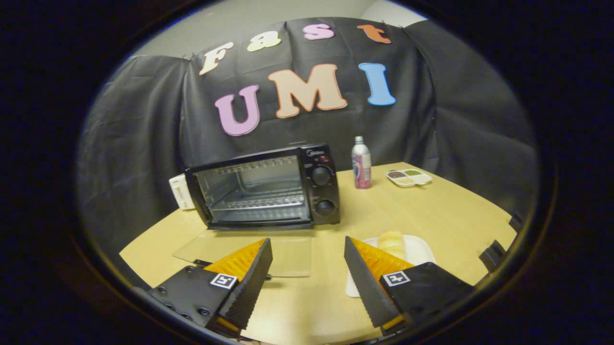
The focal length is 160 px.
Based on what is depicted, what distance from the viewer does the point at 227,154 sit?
0.791m

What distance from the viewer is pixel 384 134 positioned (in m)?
0.704

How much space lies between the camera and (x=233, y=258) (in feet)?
0.307

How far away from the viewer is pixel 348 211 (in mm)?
393

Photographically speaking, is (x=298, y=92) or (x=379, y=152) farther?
(x=379, y=152)

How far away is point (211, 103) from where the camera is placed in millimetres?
690

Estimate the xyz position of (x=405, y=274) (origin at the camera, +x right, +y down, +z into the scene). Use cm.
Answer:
(5.4, 6.3, 6.0)

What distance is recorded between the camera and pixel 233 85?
65.3 cm

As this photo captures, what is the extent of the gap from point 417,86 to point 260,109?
0.865 meters

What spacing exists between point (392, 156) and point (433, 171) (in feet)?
0.987

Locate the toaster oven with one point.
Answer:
(268, 189)

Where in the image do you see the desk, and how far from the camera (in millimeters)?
(431, 215), 282 millimeters

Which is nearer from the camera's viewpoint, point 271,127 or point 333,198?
point 333,198

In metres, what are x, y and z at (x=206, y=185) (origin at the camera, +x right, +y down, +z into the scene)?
(-0.263, 0.019, 0.331)

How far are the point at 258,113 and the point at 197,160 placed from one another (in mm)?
529

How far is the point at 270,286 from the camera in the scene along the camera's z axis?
0.182m

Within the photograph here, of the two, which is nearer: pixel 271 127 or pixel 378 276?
pixel 378 276

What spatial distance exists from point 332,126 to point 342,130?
0.181 feet

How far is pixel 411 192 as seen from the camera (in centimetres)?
41.8
